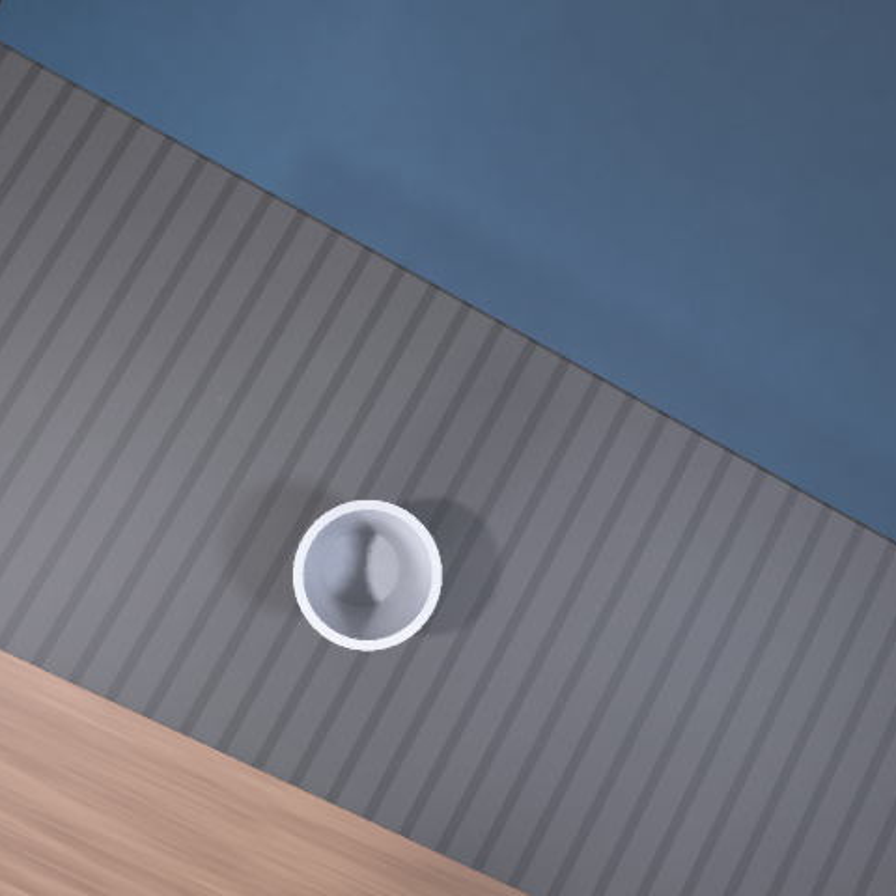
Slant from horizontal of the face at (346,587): 1 deg
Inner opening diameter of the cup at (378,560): 42mm
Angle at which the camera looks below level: 80 deg
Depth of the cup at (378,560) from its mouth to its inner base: 43mm
